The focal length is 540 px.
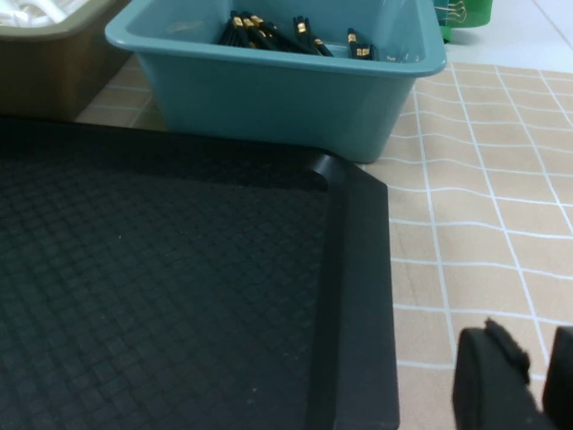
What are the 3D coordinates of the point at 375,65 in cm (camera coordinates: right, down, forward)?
(5.7, -9.5, 34.6)

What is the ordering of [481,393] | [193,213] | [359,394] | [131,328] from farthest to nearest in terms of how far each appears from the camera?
[193,213] → [131,328] → [359,394] → [481,393]

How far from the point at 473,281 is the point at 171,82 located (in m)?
0.241

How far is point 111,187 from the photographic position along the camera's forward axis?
1.247 feet

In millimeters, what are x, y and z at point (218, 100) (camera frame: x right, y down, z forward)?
(-48, -81, 390)

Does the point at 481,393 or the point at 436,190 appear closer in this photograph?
the point at 481,393

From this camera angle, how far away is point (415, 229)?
367 millimetres

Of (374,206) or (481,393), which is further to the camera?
(374,206)

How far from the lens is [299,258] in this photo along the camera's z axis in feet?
1.093

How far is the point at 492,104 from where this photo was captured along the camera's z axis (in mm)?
514

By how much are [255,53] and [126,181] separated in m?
0.126

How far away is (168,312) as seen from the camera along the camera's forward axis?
295 mm

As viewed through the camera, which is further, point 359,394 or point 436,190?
point 436,190

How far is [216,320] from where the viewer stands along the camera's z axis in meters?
0.291

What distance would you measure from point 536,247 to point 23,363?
1.015 feet

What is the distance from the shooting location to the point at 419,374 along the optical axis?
0.274 meters

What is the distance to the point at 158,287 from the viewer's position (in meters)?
0.309

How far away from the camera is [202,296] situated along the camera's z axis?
30.4 cm

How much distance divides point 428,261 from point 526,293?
0.061 metres

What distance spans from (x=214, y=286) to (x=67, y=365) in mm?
83

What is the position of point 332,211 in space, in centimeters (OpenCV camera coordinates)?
(3.2, -0.3, 36.7)

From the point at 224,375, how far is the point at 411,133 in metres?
0.284

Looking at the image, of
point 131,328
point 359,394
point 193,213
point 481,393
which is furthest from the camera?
point 193,213
